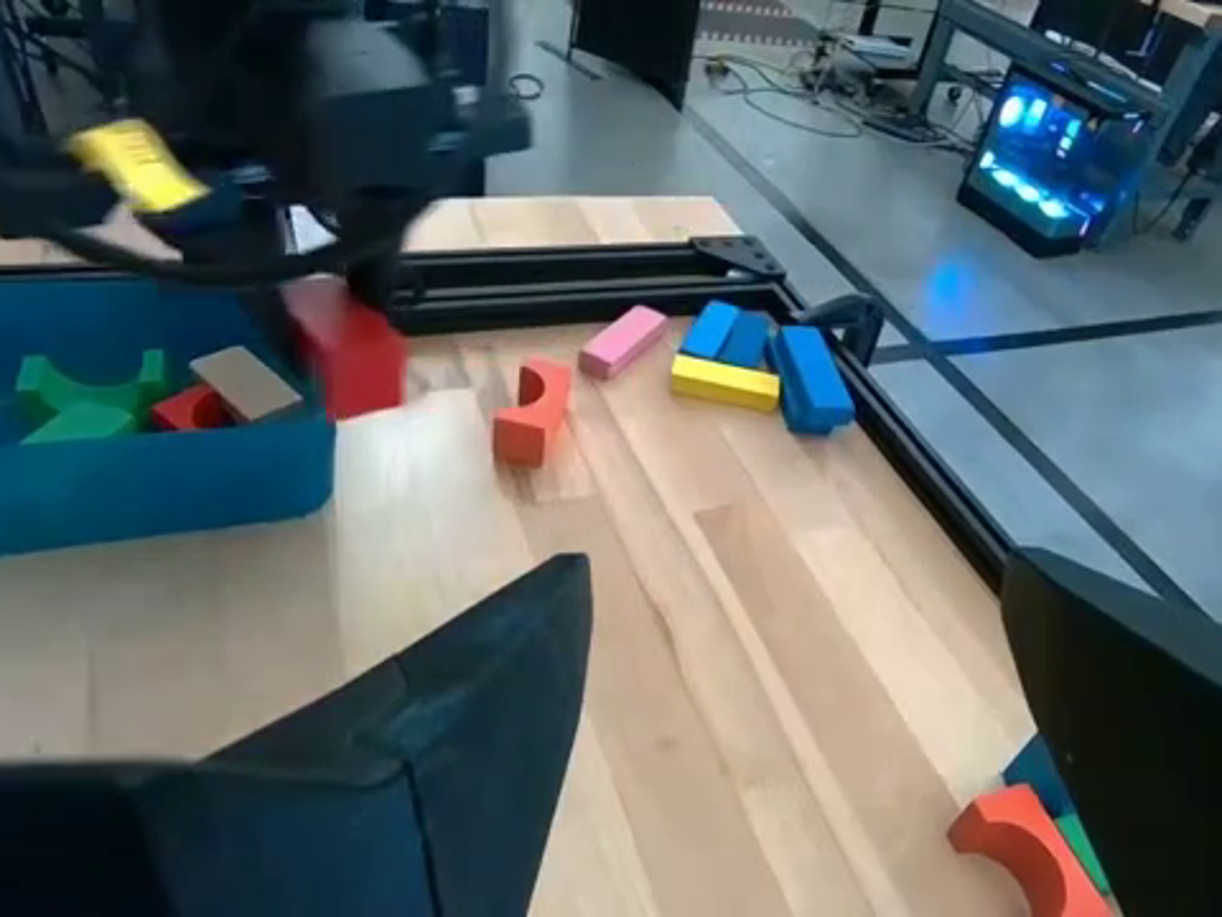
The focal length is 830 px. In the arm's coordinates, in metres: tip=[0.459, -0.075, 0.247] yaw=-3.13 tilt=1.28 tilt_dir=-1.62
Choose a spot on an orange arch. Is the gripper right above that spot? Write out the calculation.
Orange arch: pixel (525, 406)
Where the gripper would land: below the picture
Offset right in the picture ≈ -0.078 m
Offset up in the picture ≈ 0.305 m
Picture right, in the arm's axes = (cos(yaw), sin(yaw)) = (cos(-3.13), sin(-3.13)) = (-1.000, -0.012)
Picture up, in the arm's axes = (-sin(yaw), cos(yaw)) = (0.012, -1.000)
Move = offset right · picture right + offset up · picture up = -0.078 · (-1.000, -0.012) + 0.305 · (0.012, -1.000) = (0.082, -0.304) m
Target = tip + move = (0.459, -0.075) + (0.082, -0.304) = (0.541, -0.379) m
Distance to move = √(0.082² + (-0.304)²) = 0.315 m
Lined up (within 0.02 m)? 0.315 ≥ 0.02, so no
